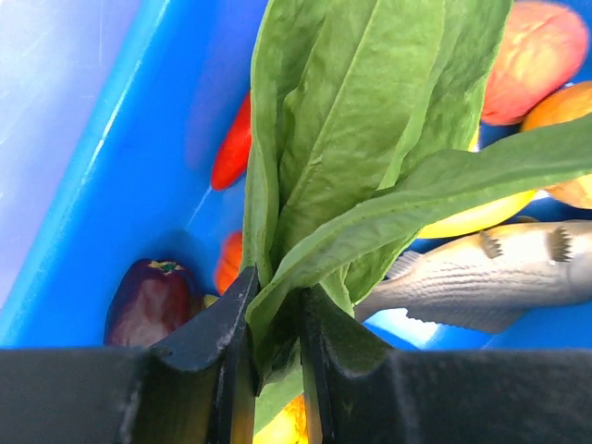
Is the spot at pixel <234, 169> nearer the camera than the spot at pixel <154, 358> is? nope
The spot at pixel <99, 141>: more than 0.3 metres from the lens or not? nope
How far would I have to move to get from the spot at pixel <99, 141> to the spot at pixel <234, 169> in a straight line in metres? 0.107
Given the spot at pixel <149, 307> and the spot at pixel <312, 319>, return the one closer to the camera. spot at pixel <312, 319>
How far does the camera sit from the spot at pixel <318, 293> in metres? 0.113
